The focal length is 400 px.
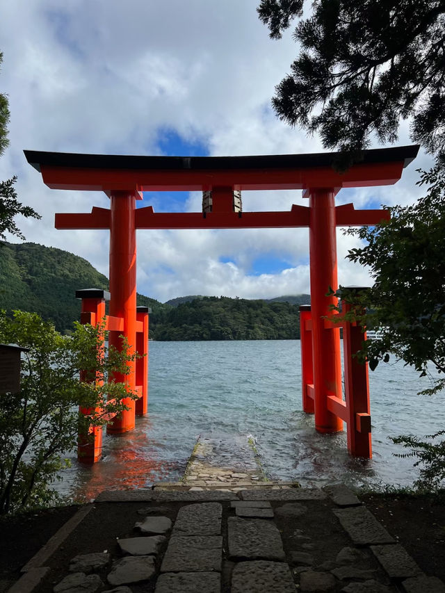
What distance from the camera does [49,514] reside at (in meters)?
3.17

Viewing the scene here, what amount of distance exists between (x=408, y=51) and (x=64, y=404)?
4120 millimetres

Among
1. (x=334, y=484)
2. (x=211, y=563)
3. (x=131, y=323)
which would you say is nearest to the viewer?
(x=211, y=563)

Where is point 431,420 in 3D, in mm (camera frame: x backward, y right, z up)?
(-9977, 5173, -3081)

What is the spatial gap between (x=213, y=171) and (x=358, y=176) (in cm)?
255

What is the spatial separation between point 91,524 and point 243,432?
5.36m

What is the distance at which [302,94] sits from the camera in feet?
10.6

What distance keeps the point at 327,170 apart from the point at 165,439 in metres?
5.56

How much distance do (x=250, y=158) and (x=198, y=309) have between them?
36506 millimetres

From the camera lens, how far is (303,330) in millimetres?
8883

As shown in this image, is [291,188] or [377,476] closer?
[377,476]

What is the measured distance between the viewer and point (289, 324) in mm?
37750

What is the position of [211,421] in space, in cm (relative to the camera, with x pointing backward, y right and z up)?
(-917, -25, -285)

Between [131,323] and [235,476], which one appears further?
[131,323]

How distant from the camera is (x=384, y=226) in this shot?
105 inches

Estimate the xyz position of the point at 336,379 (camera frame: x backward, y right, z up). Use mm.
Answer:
(-6910, 1961, -1419)

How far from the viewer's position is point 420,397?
45.9 feet

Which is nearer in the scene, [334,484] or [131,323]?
[334,484]

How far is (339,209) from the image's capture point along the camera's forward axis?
24.6ft

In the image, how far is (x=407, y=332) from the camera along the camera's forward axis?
2.00 m

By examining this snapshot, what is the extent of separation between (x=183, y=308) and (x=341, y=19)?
1651 inches

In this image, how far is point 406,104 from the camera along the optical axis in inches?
133

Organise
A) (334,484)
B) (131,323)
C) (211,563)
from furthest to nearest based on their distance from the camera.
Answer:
(131,323) > (334,484) > (211,563)
